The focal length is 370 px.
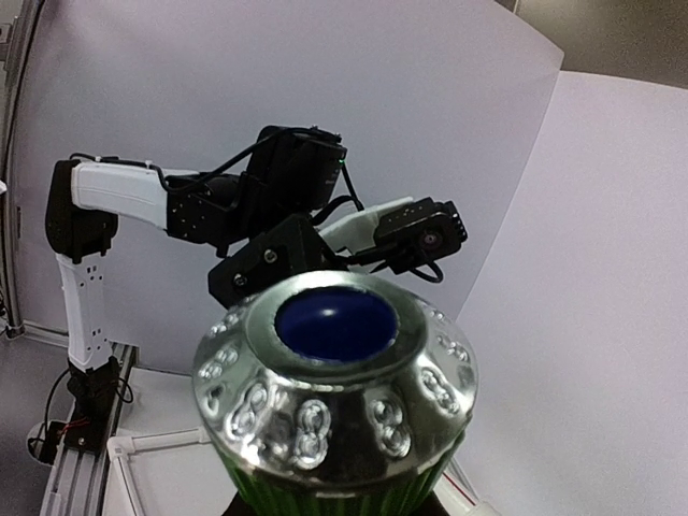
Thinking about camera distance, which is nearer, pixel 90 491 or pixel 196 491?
pixel 90 491

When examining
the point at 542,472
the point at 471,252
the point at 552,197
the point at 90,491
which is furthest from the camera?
the point at 471,252

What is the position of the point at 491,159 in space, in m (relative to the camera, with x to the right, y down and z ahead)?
(0.343, -0.219, 0.750)

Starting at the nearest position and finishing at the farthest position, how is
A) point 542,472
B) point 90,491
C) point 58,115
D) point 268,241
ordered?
point 268,241
point 90,491
point 58,115
point 542,472

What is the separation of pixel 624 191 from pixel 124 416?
3.380ft

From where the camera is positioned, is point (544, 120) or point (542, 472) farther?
point (544, 120)

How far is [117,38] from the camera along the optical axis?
1.568 ft

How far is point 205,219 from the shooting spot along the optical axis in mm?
305

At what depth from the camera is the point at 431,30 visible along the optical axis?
59.7 centimetres

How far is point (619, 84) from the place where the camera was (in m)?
0.536

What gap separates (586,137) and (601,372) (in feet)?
1.525

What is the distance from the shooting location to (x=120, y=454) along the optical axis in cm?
49.3

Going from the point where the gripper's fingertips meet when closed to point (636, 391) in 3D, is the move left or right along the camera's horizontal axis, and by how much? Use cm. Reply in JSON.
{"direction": "right", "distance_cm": 48.3}

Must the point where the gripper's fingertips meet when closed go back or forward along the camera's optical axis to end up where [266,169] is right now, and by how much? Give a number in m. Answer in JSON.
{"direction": "forward", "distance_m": 0.192}

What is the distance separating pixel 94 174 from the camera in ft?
1.149

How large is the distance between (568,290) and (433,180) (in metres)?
0.354

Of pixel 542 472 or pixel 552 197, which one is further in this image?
pixel 552 197

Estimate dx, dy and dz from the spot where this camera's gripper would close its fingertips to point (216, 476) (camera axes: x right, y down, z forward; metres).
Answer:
(-0.215, 0.337, 0.466)

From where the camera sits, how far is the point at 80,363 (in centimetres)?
46.7

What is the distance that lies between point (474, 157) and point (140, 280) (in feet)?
2.421

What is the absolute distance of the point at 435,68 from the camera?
24.91 inches

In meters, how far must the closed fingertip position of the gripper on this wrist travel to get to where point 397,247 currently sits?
0.148

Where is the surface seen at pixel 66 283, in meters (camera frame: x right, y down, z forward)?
(-0.381, 0.034, 0.427)

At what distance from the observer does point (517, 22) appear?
0.617m

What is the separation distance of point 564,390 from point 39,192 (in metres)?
1.070

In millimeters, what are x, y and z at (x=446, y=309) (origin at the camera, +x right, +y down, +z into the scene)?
(277, 126, 899)

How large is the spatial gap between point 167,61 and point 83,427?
2.147ft
